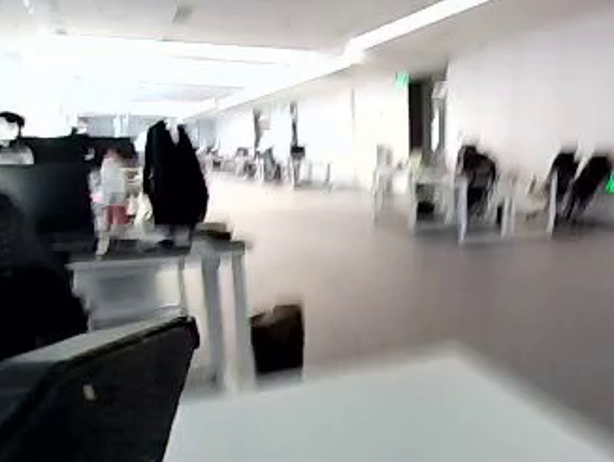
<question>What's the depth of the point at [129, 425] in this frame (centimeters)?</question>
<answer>The point at [129, 425] sits about 7.9 cm away.</answer>
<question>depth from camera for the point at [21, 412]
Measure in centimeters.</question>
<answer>Close to 6.6 cm.</answer>
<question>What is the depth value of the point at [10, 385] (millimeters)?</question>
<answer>About 71 mm.</answer>
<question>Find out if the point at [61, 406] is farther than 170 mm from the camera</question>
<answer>No</answer>
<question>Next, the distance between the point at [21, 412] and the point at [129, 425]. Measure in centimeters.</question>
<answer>That's roughly 1.7 cm.</answer>
